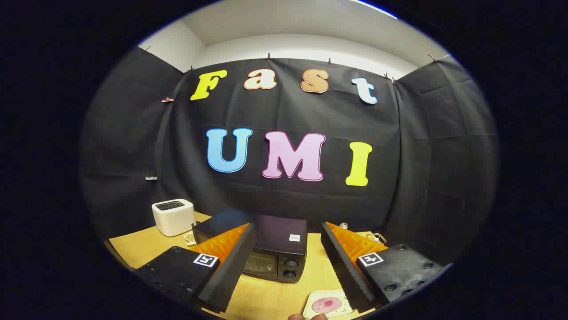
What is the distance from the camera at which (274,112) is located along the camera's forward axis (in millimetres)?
835

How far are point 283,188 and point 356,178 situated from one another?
45.3 cm

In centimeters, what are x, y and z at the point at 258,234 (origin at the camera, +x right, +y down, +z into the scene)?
(-8.5, 21.8, 35.9)

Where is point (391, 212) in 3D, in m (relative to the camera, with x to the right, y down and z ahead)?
(0.727, 0.380, 0.790)

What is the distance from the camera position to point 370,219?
814 mm

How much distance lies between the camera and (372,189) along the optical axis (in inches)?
32.17

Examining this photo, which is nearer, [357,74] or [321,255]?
[321,255]

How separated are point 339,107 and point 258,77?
0.61 meters

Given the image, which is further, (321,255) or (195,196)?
(195,196)

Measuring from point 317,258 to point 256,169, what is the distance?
62.5 centimetres

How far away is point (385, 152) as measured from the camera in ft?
2.68

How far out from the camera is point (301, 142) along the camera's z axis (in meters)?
0.83

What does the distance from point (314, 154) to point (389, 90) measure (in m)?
0.92

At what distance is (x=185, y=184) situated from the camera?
841 millimetres

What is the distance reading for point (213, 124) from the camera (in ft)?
2.77

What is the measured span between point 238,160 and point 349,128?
0.72 metres

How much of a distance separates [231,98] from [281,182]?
72.8 centimetres

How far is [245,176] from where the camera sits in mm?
839

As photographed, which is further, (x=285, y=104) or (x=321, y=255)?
(x=285, y=104)

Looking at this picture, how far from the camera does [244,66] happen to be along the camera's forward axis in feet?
2.77

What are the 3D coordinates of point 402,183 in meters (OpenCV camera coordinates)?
(0.775, 0.136, 0.757)
